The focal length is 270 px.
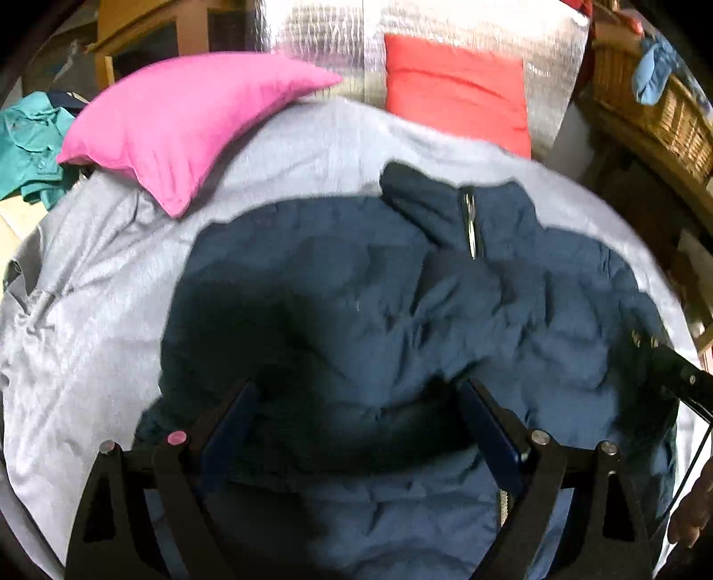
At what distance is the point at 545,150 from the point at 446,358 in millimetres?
977

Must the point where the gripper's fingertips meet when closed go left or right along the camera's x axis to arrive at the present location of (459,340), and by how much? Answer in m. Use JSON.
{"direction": "right", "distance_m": 0.055}

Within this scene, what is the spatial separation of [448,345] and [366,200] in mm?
174

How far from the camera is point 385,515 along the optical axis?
0.11 m

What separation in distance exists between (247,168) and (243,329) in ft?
0.99

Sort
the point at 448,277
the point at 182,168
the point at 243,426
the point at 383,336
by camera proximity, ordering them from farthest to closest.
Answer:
the point at 182,168 → the point at 448,277 → the point at 383,336 → the point at 243,426

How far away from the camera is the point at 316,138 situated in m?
0.35

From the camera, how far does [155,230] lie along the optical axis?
0.890ft

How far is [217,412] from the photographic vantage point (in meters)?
0.08

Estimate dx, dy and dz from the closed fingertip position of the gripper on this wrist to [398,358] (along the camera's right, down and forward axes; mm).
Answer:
(22, -8, 4)

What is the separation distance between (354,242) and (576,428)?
0.677 ft

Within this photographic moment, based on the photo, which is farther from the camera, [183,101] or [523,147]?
[523,147]

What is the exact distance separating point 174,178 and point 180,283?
152mm

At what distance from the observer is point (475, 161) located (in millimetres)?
399

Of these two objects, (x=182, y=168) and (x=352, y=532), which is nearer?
(x=352, y=532)

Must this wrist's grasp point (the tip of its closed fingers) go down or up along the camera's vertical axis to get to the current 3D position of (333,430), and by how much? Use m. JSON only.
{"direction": "down", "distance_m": 0.020}

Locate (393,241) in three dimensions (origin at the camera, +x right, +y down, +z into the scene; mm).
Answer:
(32, -54, 226)

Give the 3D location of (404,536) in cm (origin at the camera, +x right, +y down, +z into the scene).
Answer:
(2.6, 12.3, 10.5)

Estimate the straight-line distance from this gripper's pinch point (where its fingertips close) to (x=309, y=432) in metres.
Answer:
0.04

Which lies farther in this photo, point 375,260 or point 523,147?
point 523,147

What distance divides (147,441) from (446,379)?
0.17 m

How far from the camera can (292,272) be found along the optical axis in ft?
0.55

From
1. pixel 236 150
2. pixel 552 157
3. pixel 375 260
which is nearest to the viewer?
pixel 375 260

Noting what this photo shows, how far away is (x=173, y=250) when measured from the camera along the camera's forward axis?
0.23 m

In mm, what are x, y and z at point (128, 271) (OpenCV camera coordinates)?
(-236, -35, 207)

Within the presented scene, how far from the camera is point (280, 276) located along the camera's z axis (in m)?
0.17

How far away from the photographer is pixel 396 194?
238 mm
